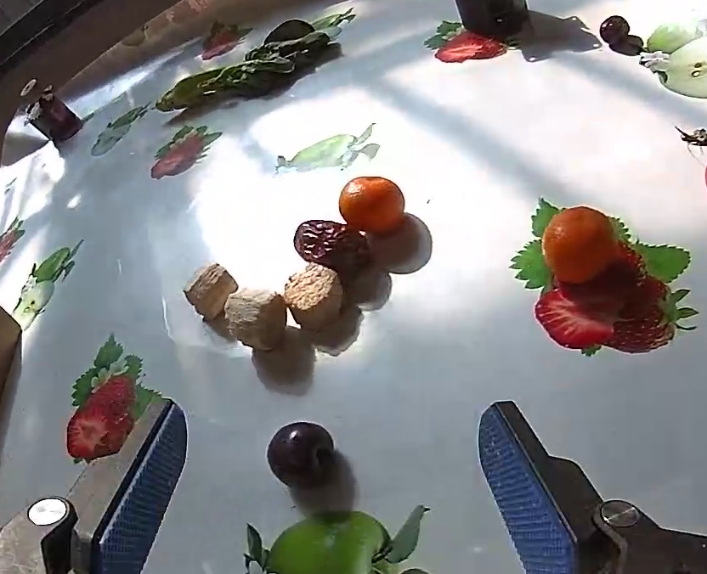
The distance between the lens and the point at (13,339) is 13.8 inches.
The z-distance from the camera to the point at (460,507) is 6.7 inches.
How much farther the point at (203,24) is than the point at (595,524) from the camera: 21.8 inches.
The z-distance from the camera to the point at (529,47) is 13.2 inches.
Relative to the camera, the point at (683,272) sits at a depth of 7.4 inches.
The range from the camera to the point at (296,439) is 7.6 inches.
